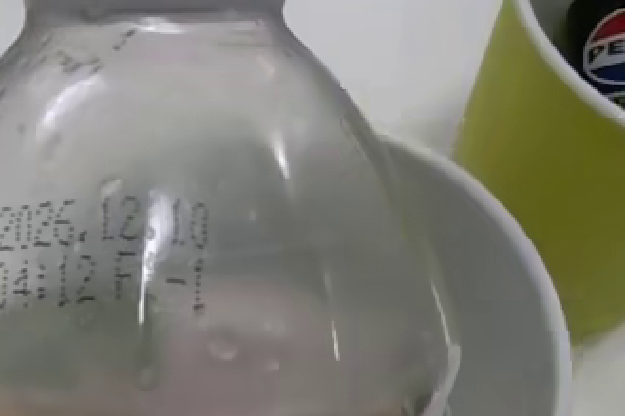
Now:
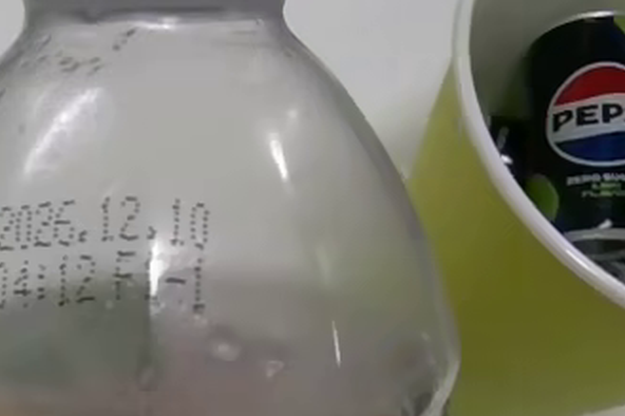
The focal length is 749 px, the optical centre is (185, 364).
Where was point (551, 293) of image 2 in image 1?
[582, 144]
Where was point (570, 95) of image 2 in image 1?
[604, 33]
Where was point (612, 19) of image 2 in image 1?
out of view
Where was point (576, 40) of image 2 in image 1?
out of view
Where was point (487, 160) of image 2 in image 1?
[533, 36]
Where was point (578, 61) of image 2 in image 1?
[610, 8]
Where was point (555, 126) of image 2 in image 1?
[590, 58]
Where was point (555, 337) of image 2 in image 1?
[586, 194]
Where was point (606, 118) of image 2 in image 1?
out of view
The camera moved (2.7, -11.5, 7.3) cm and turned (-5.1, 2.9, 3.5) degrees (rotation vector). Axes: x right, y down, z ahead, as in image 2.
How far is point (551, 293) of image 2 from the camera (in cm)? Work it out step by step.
Same point in image 1: (582, 144)
Lens distortion: small
Without the rotation = (582, 144) rotated by (5.1, -2.9, -3.5) degrees = (530, 53)
Parallax in y = 53 - 293 = -240 px
Pixels from centre = 53 - 364 = -311 px
Depth = (focal length * move down - pixels from centre * move ahead) / parallax = (749 * (-11.5) - (-311) * 7.3) / (-240) = (-8613.5 - (-2270.3)) / (-240) = -6343.2 / (-240) = 26.4 cm
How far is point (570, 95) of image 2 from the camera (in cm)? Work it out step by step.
Same point in image 1: (604, 33)
Lens distortion: small
Without the rotation = (604, 33) rotated by (5.1, -2.9, -3.5) degrees = (550, -65)
Parallax in y = -65 - 95 = -160 px
Pixels from centre = -65 - 364 = -429 px
Depth = (focal length * move down - pixels from centre * move ahead) / parallax = (749 * (-11.5) - (-429) * 7.3) / (-160) = (-8613.5 - (-3131.7)) / (-160) = -5481.8 / (-160) = 34.3 cm
